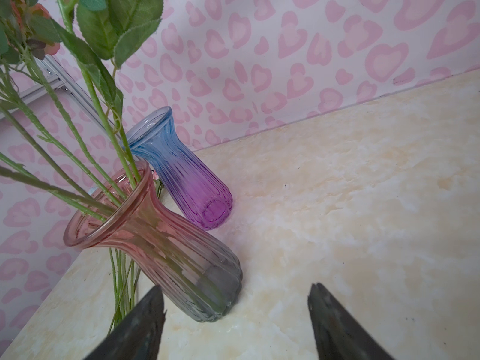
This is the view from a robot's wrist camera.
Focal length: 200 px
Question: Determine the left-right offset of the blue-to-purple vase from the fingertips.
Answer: 8.8 centimetres to the left

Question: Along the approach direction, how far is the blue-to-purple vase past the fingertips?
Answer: 26.1 centimetres

